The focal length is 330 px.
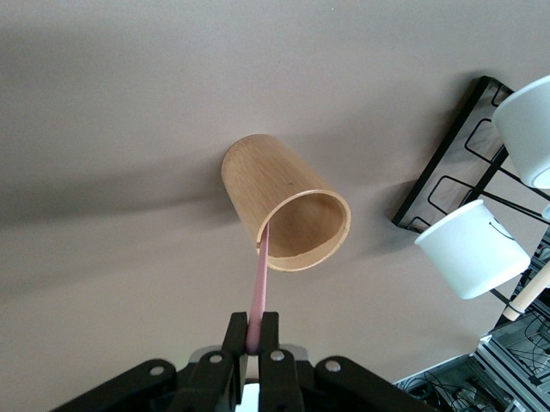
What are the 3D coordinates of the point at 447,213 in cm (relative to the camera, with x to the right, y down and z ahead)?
(26.6, 0.9, 51.6)

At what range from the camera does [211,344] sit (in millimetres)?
503

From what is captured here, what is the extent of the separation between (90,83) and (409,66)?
324 millimetres

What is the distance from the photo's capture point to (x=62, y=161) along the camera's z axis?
29.3 cm

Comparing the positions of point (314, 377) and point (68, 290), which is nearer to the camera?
point (314, 377)

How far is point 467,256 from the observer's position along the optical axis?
1.186ft

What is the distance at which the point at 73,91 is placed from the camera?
27.0cm

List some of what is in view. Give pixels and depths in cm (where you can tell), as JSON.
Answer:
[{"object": "brown cup", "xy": [287, 202]}, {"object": "black wire rack", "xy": [447, 163]}, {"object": "chopstick", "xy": [259, 287], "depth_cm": 18.1}]

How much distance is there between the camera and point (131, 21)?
0.260 m

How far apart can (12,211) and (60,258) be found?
6.6 centimetres

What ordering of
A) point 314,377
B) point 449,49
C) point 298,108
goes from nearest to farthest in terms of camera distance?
point 314,377, point 298,108, point 449,49

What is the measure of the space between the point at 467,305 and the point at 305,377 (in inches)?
30.25

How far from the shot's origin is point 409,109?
15.83 inches

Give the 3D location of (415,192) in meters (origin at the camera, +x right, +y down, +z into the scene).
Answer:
(0.196, -0.021, 0.469)

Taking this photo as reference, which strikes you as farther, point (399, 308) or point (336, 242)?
point (399, 308)

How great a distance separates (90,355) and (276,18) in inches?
17.56

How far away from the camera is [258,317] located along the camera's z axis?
0.156m

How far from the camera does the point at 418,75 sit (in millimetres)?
382
